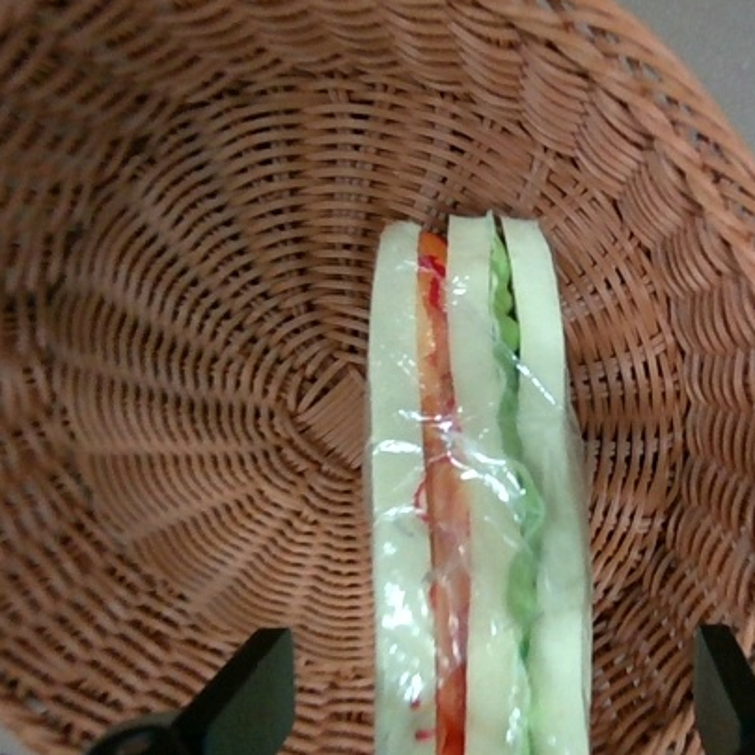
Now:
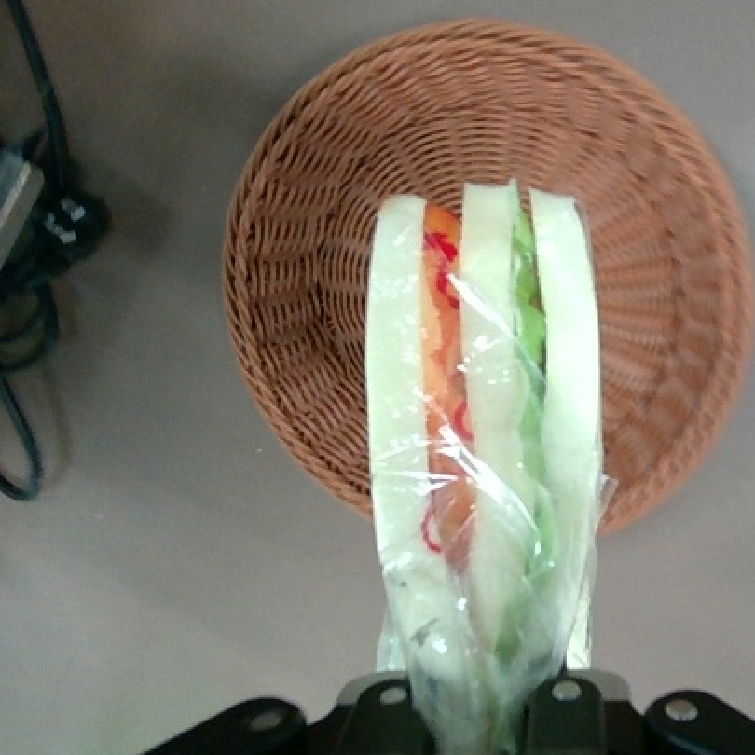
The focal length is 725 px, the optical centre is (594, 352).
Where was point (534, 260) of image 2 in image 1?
moved
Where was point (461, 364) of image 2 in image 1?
moved
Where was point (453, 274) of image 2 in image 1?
moved
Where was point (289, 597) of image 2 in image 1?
out of view
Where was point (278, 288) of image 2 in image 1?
out of view
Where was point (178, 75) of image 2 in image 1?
out of view
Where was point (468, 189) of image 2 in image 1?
moved
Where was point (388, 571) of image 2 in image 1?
moved
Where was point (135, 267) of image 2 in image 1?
out of view
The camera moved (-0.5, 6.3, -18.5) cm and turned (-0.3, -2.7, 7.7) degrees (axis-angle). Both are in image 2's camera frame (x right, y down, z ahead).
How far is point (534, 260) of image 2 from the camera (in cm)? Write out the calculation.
In image 1: it moved, so can't triangulate
Depth: about 15.6 cm
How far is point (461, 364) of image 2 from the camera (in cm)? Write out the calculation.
In image 1: it moved, so can't triangulate
Depth: about 13.7 cm
